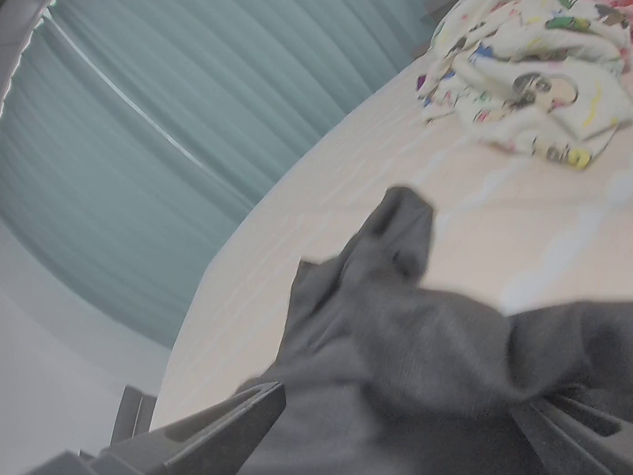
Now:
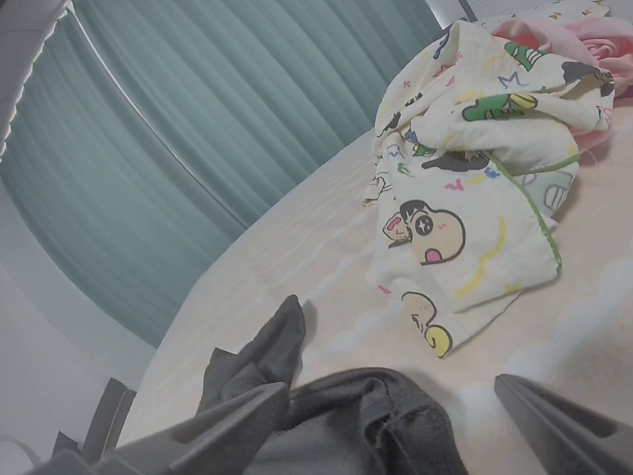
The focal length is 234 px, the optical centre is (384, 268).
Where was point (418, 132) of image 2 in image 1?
[495, 45]
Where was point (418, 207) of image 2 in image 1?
[535, 76]
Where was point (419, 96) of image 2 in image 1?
[482, 23]
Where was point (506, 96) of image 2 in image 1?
[571, 17]
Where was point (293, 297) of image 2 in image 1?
[398, 185]
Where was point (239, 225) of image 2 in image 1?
[242, 205]
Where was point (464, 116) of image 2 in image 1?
[546, 26]
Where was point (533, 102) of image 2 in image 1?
[587, 23]
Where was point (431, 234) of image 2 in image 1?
[551, 90]
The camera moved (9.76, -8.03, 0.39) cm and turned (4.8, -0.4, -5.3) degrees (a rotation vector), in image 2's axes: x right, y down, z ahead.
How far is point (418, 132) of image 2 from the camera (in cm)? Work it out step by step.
Match in image 1: (495, 45)
Lens distortion: too large to triangulate
Estimated depth ≈ 16.5 cm
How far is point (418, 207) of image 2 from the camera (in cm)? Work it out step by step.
Match in image 1: (535, 76)
Lens distortion: too large to triangulate
Estimated depth ≈ 12.3 cm
